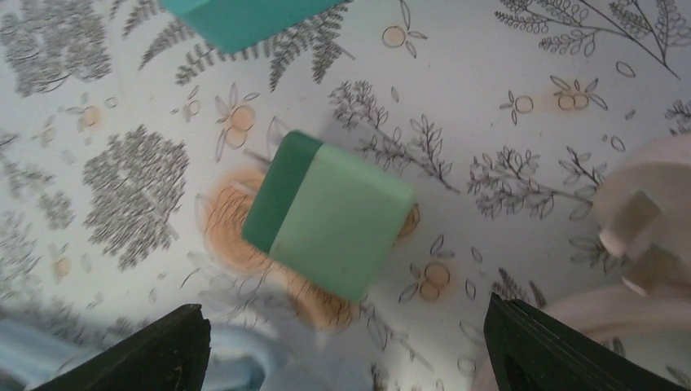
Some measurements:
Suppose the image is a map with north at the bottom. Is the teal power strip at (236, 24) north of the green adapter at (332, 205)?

no

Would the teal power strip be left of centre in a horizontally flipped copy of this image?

no

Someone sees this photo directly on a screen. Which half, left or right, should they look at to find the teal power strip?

left

